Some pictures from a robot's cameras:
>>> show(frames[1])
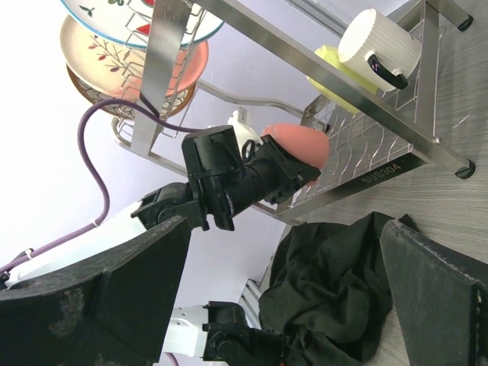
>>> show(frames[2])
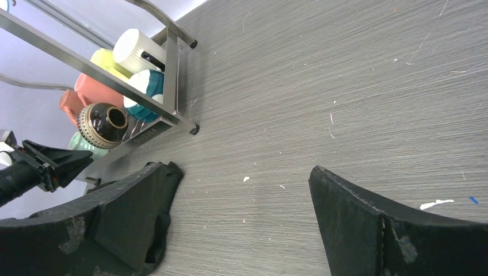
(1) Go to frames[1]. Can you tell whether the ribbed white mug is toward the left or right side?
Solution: Right
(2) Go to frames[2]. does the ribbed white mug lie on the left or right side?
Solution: Left
